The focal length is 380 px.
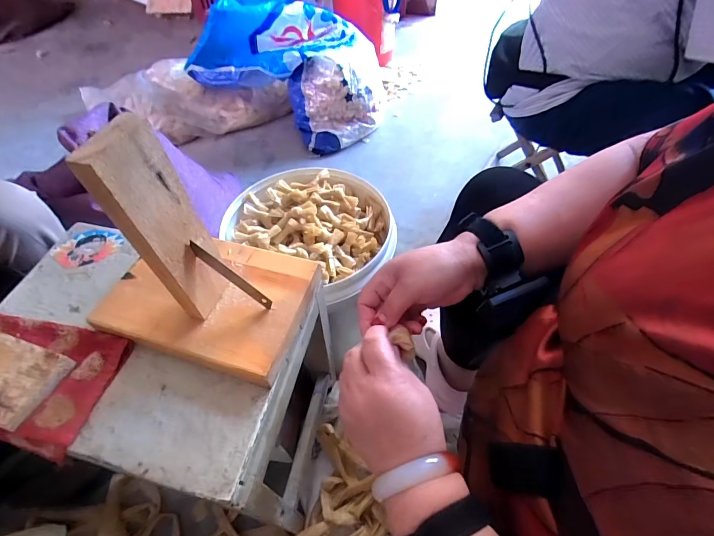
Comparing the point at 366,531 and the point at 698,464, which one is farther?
the point at 366,531

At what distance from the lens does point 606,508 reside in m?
0.182

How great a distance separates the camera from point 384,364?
29.9 centimetres

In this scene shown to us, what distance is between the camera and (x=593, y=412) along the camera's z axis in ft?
0.678

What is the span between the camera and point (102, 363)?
0.377 metres

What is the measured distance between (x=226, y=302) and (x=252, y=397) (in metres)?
0.102

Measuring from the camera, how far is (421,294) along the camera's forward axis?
34.5 centimetres

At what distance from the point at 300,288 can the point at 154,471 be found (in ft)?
0.674

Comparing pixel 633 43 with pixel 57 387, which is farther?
pixel 633 43

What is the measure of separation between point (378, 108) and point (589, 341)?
1.278 m

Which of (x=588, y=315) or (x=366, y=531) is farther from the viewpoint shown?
(x=366, y=531)

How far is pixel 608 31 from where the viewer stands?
2.234 ft

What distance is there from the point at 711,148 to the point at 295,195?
0.550 meters

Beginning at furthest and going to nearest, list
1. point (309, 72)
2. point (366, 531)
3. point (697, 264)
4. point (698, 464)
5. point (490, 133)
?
point (490, 133)
point (309, 72)
point (366, 531)
point (697, 264)
point (698, 464)

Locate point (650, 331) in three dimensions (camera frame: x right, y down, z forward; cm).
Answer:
(15.2, 3.3, 19.4)

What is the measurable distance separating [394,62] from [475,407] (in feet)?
5.695

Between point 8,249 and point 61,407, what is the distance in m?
0.381

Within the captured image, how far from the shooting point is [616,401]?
0.201 metres

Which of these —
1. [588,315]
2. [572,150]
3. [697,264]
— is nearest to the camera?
[697,264]

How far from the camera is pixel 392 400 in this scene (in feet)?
0.937

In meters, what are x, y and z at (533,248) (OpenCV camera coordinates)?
(0.167, -0.018, 0.353)

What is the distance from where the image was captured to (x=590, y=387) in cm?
21.5

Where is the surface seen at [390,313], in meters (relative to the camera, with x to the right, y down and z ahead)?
(0.032, 0.043, 0.356)
